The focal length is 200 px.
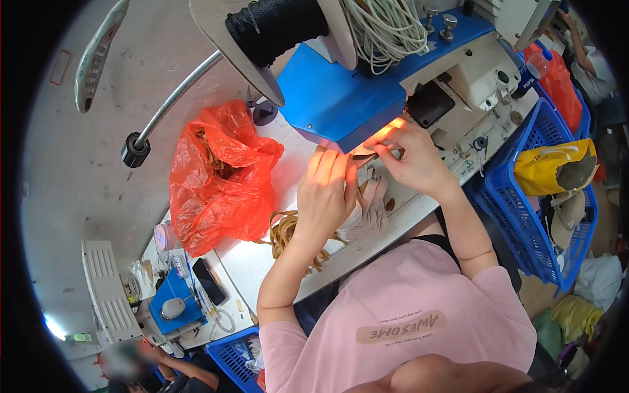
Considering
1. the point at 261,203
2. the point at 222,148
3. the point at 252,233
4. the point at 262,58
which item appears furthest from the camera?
the point at 252,233

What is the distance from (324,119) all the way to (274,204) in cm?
33.8

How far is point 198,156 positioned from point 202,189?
8.1 centimetres

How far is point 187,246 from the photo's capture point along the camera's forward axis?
1.429 feet

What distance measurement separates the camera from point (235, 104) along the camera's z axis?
44.2 centimetres

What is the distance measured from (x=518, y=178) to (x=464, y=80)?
0.39 meters

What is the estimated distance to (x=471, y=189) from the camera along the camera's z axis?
2.020 ft

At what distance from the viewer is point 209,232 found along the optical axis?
0.43m

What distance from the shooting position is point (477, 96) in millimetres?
218

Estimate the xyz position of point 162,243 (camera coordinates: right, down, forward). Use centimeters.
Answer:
(-49.8, 13.9, 43.6)

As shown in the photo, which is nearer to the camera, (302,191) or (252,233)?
(302,191)

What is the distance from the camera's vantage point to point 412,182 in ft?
0.73

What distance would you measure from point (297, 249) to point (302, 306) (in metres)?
0.57

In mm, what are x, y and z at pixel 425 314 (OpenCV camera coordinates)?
(131, 161, 217)

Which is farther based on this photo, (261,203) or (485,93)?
(261,203)

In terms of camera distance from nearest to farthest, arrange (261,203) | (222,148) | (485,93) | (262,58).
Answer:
(262,58) < (485,93) < (222,148) < (261,203)

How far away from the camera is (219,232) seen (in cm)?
47.5

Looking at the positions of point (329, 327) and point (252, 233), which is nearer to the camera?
point (329, 327)

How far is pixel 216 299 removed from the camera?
20.31 inches

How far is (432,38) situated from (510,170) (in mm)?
414

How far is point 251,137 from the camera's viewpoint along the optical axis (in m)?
0.42

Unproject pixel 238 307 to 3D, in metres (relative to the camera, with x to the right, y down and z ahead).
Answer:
(-0.281, 0.346, 0.515)

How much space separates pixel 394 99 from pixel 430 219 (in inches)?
17.37
